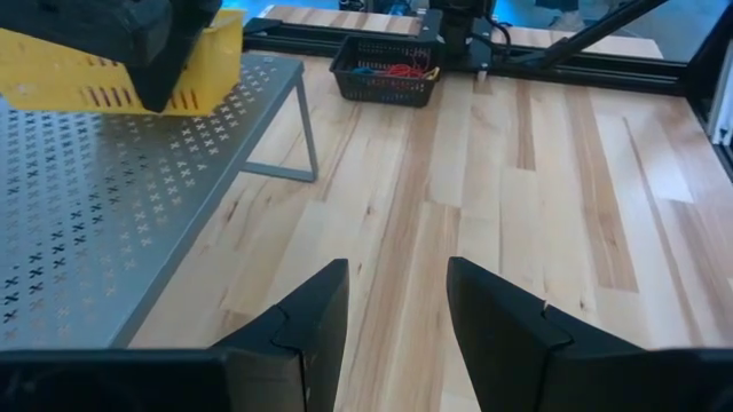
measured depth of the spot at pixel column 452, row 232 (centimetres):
40.5
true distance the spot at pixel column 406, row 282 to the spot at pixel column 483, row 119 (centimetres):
29.2
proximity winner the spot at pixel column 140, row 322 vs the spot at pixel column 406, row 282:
spot at pixel column 140, row 322
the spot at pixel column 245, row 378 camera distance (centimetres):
3.6
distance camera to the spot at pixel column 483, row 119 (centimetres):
53.4
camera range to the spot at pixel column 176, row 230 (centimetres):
21.9
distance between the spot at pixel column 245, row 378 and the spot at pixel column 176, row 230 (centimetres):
21.0
